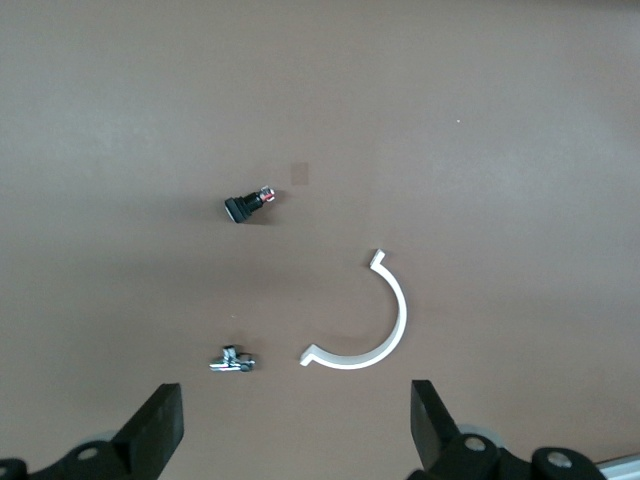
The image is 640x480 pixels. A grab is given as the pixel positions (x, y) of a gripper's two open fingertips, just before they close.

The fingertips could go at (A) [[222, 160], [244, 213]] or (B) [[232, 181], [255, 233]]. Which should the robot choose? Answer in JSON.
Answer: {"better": "B", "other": "finger_hits_object"}

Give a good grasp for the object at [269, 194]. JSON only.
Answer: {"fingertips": [[235, 185], [257, 225]]}

